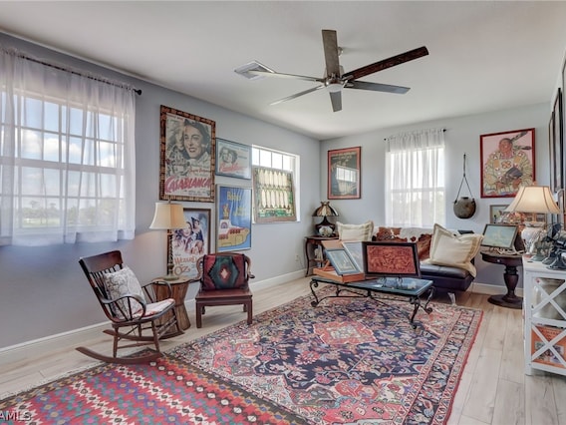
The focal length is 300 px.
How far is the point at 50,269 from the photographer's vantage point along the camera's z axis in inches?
108

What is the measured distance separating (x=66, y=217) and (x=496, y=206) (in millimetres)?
5643

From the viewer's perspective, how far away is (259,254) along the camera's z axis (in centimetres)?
492

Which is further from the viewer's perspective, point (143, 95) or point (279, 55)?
point (143, 95)

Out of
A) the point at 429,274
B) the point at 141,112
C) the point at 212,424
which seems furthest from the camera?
the point at 429,274

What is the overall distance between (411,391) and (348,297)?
79.8 inches

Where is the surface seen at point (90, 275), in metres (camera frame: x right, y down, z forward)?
(-1.61, 0.53, 2.44)

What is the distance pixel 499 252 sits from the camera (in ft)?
13.4

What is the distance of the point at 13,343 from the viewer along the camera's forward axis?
254 cm

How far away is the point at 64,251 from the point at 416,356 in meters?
3.37

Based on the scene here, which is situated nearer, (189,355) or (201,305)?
(189,355)

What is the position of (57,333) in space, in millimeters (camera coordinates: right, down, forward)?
(-2150, 1151, 2784)

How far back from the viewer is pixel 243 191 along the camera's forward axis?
4.67 m

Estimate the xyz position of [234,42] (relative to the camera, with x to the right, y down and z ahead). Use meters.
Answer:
(-0.44, -1.53, 2.66)

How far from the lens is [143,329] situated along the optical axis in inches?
118

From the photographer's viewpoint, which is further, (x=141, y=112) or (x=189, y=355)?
(x=141, y=112)

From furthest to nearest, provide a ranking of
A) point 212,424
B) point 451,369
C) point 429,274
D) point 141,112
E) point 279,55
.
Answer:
point 429,274 > point 141,112 > point 279,55 > point 451,369 > point 212,424

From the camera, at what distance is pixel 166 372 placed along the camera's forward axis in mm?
2296

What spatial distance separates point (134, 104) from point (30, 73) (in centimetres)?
90

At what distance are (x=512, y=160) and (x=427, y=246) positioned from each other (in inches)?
69.6

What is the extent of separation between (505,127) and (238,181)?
416 cm

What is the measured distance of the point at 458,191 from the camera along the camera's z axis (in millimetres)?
4882

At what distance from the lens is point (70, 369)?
7.79 ft
